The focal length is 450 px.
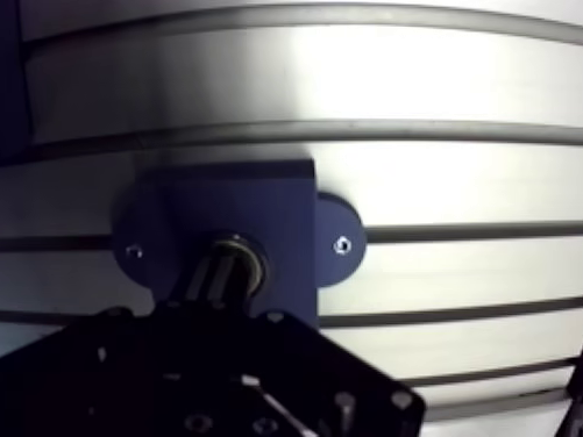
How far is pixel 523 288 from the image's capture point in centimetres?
21.9

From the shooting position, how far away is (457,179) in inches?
7.66

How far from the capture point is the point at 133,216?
0.638ft

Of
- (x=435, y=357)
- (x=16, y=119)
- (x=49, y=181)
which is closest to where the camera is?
(x=16, y=119)

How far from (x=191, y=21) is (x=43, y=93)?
0.077 m

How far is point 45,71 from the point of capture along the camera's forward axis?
0.573 ft

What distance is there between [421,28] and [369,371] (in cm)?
13.8

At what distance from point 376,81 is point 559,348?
20.2 centimetres

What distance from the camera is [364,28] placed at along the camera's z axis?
0.168m

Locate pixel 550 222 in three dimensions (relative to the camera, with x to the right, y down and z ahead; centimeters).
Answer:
(13.9, 0.1, 21.0)

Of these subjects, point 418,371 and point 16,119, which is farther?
point 418,371

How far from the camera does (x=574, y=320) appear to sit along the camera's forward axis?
229mm

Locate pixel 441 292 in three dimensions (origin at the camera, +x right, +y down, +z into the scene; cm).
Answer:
(7.7, 3.8, 21.9)

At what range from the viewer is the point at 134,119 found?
18.4 cm

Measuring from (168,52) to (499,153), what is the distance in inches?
6.05

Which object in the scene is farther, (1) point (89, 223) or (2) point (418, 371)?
(2) point (418, 371)

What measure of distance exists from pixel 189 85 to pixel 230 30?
29 millimetres

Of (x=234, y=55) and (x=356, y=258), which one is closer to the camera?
(x=234, y=55)

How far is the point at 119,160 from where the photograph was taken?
0.192 m

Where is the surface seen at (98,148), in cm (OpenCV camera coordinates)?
(-9.2, -3.4, 19.6)

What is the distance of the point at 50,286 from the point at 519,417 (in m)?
0.304

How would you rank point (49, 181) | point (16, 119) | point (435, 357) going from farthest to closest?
point (435, 357) → point (49, 181) → point (16, 119)

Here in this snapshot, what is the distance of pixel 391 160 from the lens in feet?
0.630
